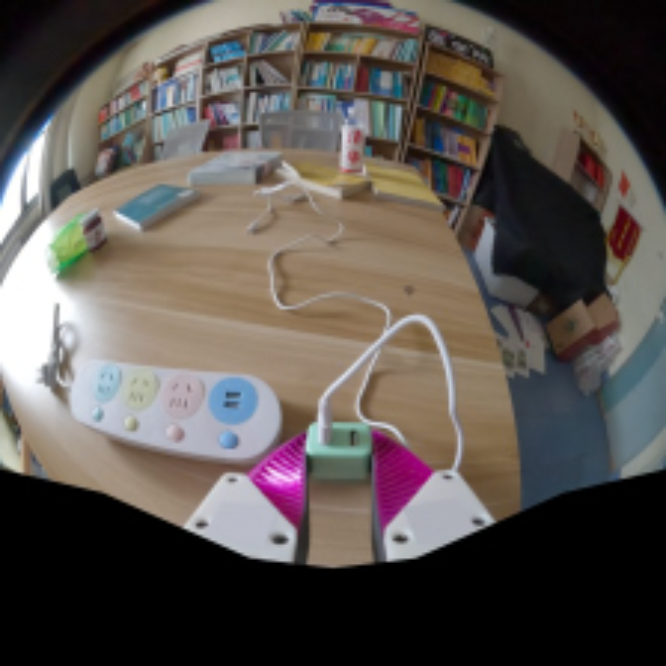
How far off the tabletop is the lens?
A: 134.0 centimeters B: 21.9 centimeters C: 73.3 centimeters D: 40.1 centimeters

B: 21.9 centimeters

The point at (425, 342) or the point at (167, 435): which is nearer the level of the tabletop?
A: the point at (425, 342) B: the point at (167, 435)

A: the point at (425, 342)

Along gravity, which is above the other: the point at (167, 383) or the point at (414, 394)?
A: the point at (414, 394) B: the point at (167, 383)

B: the point at (167, 383)

